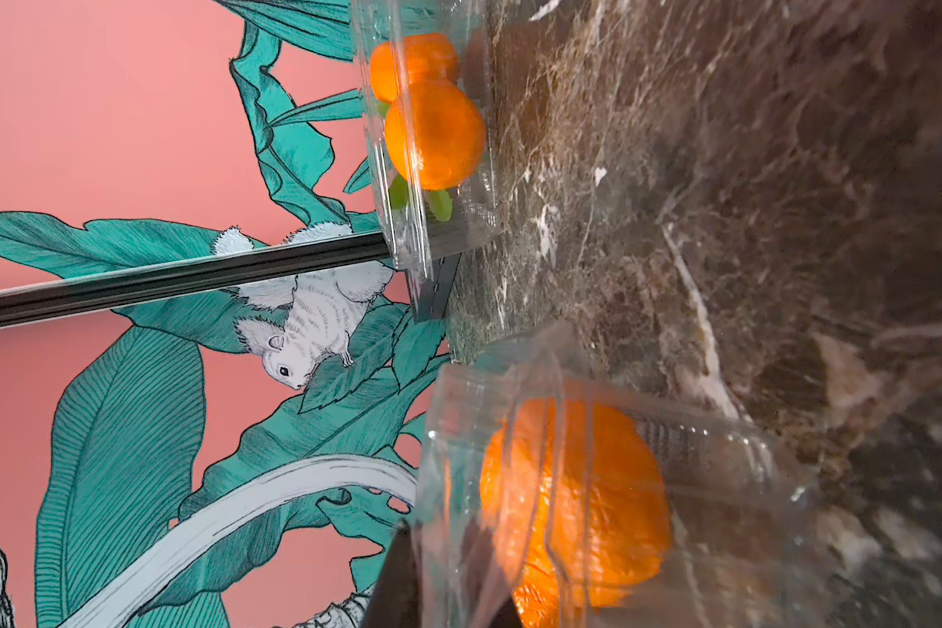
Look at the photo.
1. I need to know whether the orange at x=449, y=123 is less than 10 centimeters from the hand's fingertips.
no
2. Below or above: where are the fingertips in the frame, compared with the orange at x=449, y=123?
The fingertips appear below the orange at x=449, y=123 in the frame.
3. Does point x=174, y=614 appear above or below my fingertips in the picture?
Point x=174, y=614 appears below the fingertips in the picture.
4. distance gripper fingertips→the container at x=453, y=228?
The Euclidean distance from the gripper fingertips to the container at x=453, y=228 is 22.3 centimeters.
